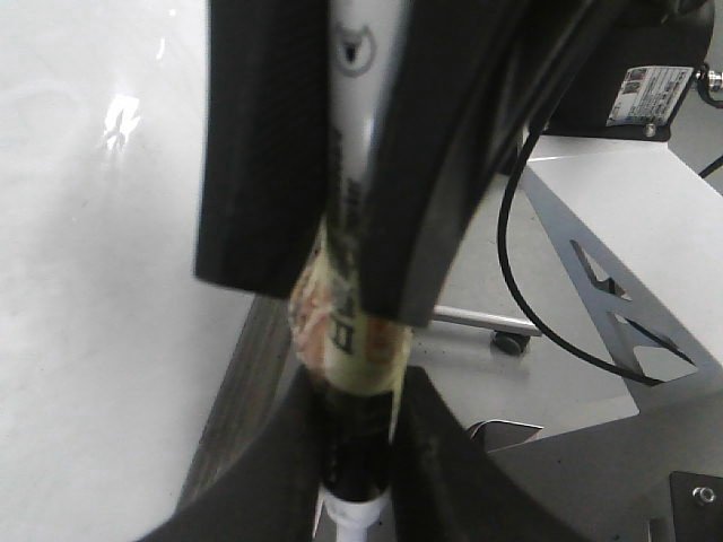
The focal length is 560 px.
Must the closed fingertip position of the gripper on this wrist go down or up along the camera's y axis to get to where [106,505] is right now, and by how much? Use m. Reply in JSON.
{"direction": "down", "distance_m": 0.038}

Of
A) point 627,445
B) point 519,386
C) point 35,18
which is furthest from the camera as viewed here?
point 519,386

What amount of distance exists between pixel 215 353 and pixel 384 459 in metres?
0.116

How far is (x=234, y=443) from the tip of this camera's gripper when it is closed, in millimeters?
84

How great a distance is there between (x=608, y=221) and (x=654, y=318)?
0.259 feet

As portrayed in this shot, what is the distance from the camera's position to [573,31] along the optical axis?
6.8 cm

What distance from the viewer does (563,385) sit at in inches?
42.36

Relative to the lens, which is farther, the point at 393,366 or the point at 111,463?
the point at 111,463

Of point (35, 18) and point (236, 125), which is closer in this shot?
point (236, 125)

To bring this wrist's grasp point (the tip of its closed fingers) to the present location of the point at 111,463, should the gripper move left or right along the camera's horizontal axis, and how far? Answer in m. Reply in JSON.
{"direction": "left", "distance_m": 0.071}

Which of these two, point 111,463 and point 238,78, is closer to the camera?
point 238,78

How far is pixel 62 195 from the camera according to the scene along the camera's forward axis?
181mm

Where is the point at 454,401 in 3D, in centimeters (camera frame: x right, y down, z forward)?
(17.4, 28.8, 105.0)

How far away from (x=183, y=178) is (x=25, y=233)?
0.061 m

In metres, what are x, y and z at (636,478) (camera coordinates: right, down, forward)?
(0.232, 0.194, 0.476)

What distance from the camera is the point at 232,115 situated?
0.230 feet

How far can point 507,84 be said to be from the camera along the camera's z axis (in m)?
0.070

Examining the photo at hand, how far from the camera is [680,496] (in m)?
0.261

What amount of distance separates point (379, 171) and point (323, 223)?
16 millimetres

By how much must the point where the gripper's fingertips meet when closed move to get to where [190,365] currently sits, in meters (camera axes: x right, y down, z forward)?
(-0.058, 0.006, 0.073)

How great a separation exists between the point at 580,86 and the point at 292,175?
1.087 feet

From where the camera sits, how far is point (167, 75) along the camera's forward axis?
0.225m

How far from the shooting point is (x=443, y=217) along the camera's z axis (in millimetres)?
74

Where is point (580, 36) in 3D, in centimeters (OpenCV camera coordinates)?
(2.7, -2.6, 6.9)

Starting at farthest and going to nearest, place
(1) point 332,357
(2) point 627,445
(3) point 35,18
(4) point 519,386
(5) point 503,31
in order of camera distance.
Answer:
(4) point 519,386 > (2) point 627,445 > (3) point 35,18 > (1) point 332,357 > (5) point 503,31

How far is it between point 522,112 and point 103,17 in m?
0.194

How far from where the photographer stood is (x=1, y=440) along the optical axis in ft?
0.469
